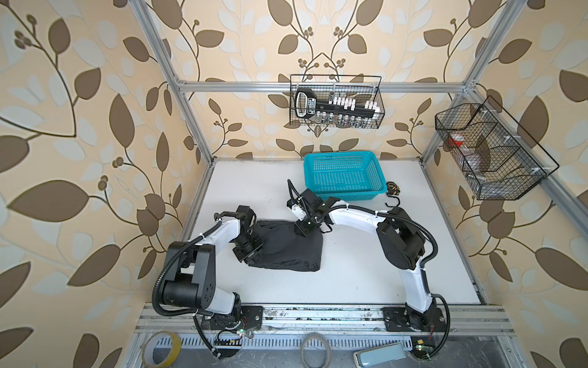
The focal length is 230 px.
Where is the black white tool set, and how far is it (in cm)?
(307, 105), 86.6 cm
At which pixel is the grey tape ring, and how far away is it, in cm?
(313, 334), 73.7 cm
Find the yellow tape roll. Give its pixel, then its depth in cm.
(148, 348), 67.6 cm
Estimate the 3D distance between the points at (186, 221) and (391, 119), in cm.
107.5
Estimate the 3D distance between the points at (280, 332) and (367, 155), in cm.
82.7
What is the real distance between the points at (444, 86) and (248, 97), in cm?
82.8
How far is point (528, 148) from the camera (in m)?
0.682
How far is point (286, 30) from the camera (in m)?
0.792
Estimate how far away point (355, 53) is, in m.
0.850
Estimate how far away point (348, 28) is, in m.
0.789
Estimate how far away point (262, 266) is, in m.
0.857
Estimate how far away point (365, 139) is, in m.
1.167
